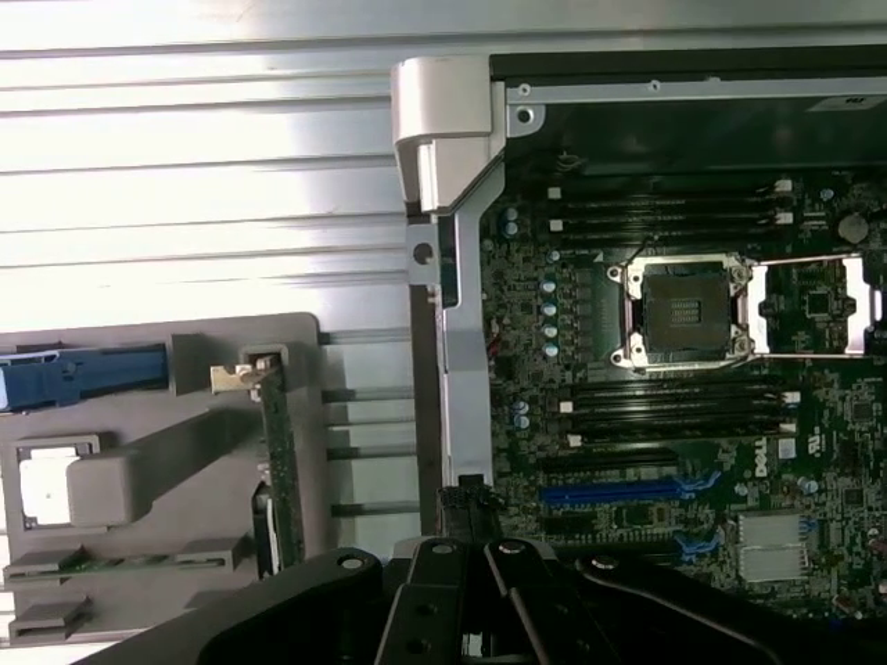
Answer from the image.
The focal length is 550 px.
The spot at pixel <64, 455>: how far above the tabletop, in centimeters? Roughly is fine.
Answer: Approximately 2 centimeters
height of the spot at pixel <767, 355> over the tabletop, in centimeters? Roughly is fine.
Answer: Approximately 2 centimeters
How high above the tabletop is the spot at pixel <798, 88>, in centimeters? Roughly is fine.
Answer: Approximately 16 centimeters
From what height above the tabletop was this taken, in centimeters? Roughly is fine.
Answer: Approximately 37 centimeters
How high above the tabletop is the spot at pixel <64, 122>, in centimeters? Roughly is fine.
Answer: Approximately 0 centimeters
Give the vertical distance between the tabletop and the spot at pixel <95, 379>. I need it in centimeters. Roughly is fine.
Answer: Approximately 11 centimeters
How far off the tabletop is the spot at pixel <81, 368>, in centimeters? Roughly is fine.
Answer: Approximately 12 centimeters
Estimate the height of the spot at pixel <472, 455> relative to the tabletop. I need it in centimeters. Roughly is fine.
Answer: Approximately 16 centimeters
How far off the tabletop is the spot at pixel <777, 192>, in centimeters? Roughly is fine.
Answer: Approximately 2 centimeters
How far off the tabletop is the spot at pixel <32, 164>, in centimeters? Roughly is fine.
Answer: Approximately 0 centimeters
